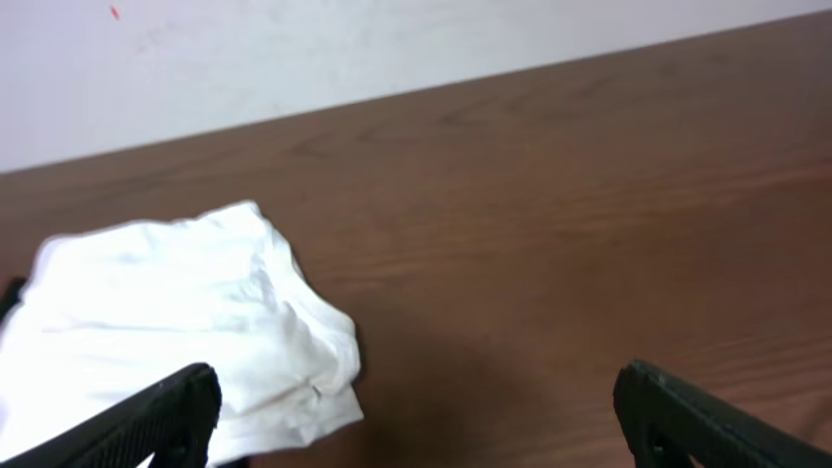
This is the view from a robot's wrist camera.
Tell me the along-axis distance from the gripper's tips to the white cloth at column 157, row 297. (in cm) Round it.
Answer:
18 cm
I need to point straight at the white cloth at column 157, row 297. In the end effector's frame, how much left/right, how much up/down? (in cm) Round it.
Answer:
left 18 cm, down 10 cm
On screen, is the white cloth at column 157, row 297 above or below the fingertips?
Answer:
above
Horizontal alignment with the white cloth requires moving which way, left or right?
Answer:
left
